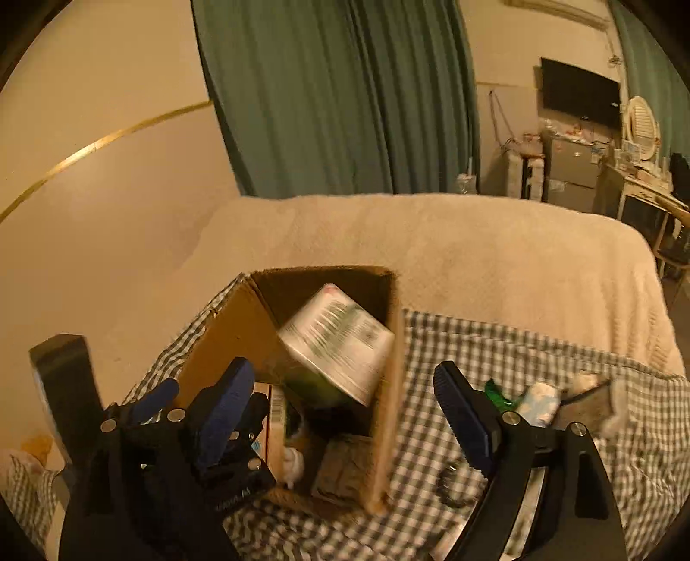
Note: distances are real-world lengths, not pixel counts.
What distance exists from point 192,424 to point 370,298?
0.966 ft

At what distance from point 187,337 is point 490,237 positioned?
596 millimetres

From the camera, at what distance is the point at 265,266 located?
1.886ft

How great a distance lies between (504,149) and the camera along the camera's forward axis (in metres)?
1.470

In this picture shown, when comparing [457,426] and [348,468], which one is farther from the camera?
[348,468]

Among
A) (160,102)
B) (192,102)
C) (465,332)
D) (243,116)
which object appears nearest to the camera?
(465,332)

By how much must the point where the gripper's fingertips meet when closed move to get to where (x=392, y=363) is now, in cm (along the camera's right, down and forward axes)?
(4.1, 3.0, 10.1)

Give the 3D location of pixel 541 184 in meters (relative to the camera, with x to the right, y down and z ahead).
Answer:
(1.279, -0.680, 1.291)

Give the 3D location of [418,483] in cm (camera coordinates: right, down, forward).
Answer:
(8.2, 22.0, 23.4)

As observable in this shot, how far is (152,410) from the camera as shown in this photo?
14.2 centimetres

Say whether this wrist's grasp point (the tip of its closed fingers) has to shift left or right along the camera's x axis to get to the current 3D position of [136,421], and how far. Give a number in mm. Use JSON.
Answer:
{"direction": "left", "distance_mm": 140}

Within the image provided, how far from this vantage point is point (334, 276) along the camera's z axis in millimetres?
342

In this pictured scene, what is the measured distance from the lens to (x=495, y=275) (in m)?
0.401

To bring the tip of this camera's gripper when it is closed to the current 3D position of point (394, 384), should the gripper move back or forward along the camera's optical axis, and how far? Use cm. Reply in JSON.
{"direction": "forward", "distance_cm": 10.8}

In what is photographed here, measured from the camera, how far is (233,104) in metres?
0.854

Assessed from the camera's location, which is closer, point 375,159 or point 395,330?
point 395,330

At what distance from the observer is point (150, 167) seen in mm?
623

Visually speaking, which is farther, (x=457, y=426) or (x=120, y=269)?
(x=120, y=269)

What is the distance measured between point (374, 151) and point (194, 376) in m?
2.282

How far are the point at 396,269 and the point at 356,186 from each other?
5.363 ft

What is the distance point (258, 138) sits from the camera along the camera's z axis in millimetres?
1034

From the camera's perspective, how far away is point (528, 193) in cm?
136.4

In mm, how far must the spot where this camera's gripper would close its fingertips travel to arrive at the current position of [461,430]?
66

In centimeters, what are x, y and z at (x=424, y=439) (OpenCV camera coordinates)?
(9.7, 18.2, 27.5)

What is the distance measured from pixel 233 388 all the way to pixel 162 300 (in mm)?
642

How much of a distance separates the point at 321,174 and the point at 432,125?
3.652ft

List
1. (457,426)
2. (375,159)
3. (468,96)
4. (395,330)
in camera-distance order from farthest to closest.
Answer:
1. (375,159)
2. (468,96)
3. (395,330)
4. (457,426)
